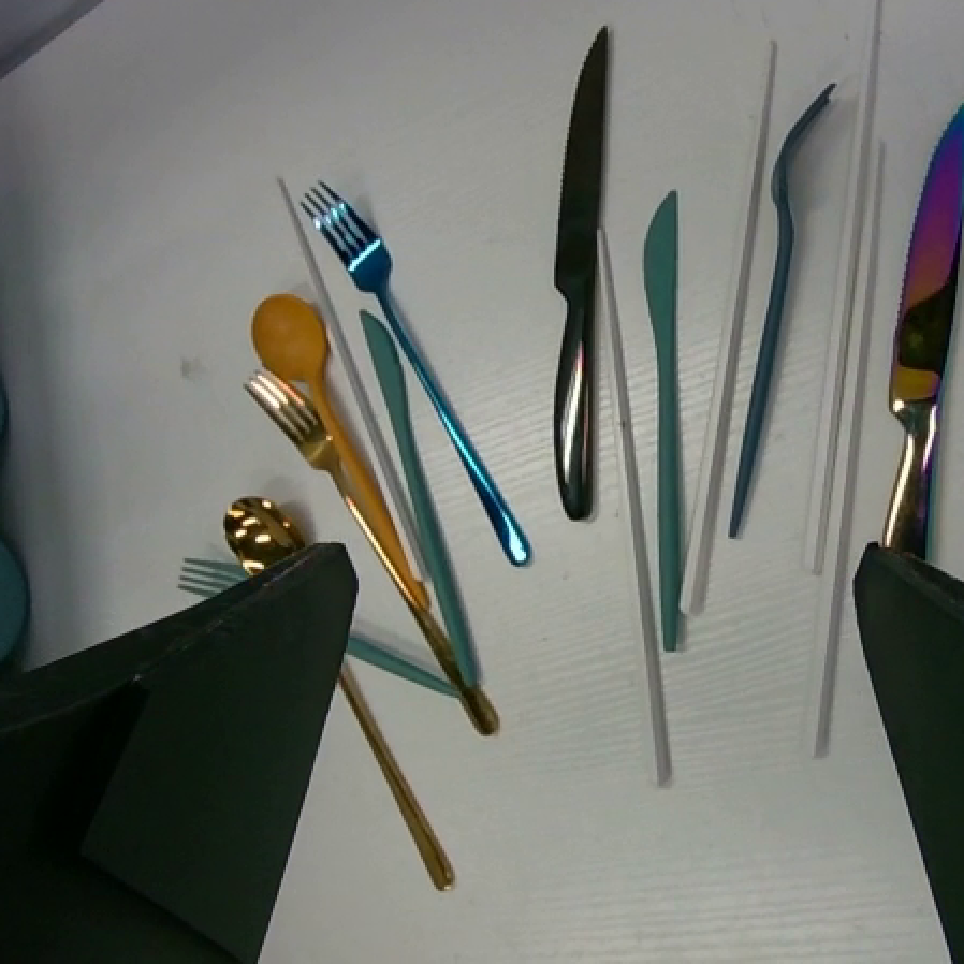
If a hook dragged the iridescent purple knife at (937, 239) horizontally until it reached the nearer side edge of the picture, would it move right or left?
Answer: right
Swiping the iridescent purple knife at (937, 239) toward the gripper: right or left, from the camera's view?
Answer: left
